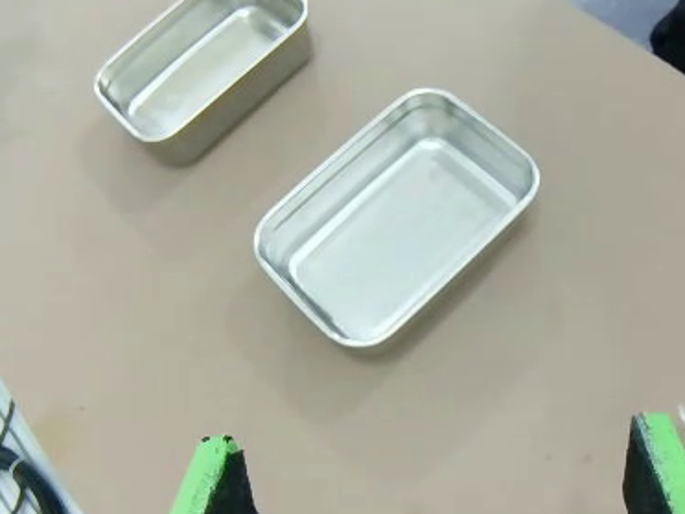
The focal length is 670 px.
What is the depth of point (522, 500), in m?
0.428
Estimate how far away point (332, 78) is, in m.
0.564
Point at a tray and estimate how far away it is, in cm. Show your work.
Pixel: (411, 199)
Endpoints: (299, 304), (489, 125)
Apparent size = √((489 - 299)² + (304 - 125)²) = 261 px
Real size ≈ 19.1 cm
Depth = focal length · real size / apparent size = 670 · 19.1 / 261 = 49.0 cm
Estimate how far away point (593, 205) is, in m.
0.498
